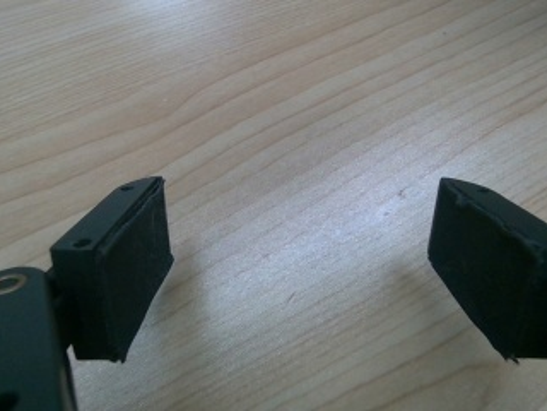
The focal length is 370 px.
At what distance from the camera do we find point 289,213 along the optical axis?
0.120 m

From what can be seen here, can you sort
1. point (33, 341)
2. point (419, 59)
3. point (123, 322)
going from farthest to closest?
point (419, 59)
point (123, 322)
point (33, 341)

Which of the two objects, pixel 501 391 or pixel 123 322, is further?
pixel 501 391

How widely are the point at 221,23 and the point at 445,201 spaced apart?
0.407 feet

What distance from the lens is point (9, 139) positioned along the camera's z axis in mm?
135

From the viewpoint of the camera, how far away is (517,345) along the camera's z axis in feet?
0.234

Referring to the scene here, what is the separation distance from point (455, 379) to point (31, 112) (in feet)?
0.549

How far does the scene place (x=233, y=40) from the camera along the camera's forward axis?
0.515ft

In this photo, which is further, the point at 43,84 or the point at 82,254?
the point at 43,84

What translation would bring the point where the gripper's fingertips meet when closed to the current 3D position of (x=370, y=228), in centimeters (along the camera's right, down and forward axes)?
(2.0, 0.0, 0.4)

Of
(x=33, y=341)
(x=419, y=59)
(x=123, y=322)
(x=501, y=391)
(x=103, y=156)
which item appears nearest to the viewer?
(x=33, y=341)

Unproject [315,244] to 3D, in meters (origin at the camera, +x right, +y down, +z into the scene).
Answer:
(0.013, 0.012, 0.115)

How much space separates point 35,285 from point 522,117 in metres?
0.160

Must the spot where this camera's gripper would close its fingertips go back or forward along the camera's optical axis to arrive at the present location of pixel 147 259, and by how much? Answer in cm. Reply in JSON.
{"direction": "back", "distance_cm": 2.8}

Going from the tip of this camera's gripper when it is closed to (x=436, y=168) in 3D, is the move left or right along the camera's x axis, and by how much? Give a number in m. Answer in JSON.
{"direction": "right", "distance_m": 0.046}

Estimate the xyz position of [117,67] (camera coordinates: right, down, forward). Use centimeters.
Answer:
(-6.3, -5.6, 15.0)

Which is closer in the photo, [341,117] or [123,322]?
[123,322]

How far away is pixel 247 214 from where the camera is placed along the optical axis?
12.0 centimetres

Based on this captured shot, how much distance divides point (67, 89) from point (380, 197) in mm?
126

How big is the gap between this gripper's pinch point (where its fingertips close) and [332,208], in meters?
0.013

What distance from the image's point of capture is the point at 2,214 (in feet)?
0.396

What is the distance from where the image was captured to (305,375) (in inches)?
3.88

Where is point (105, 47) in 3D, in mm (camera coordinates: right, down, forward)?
(-71, -67, 156)

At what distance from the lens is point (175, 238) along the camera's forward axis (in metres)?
0.117

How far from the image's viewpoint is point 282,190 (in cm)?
12.4

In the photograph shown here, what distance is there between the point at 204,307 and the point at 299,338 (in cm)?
2.9

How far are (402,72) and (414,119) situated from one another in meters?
0.024
